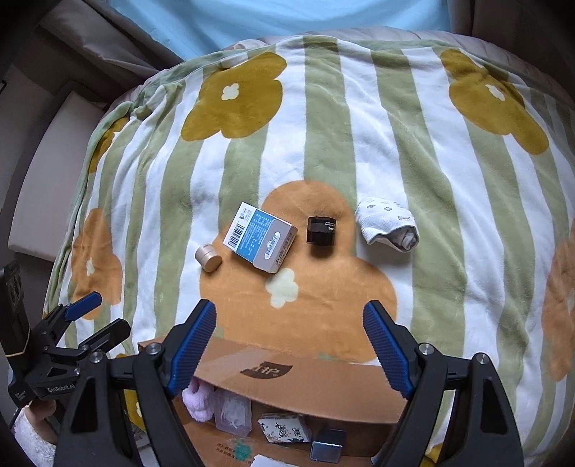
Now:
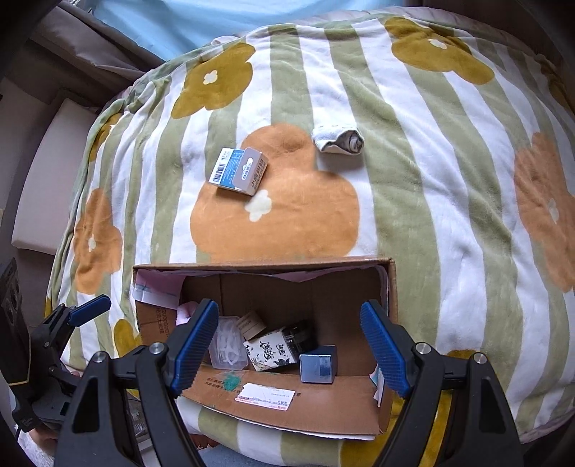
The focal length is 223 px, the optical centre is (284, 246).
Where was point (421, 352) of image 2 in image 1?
on the gripper
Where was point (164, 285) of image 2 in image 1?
hidden
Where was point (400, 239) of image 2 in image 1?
hidden
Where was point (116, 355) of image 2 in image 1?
hidden
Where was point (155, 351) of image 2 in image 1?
on the gripper
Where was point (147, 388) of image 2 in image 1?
on the gripper
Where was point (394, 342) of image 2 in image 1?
on the gripper
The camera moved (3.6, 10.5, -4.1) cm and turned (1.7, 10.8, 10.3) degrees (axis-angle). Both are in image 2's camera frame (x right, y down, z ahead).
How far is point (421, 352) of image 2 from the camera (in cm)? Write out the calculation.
Match in image 1: it moves with the camera, so can't triangulate
Depth by eye ≈ 6.8 cm
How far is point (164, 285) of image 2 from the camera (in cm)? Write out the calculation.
Match in image 1: hidden, so can't triangulate
Depth by eye ≈ 26.8 cm
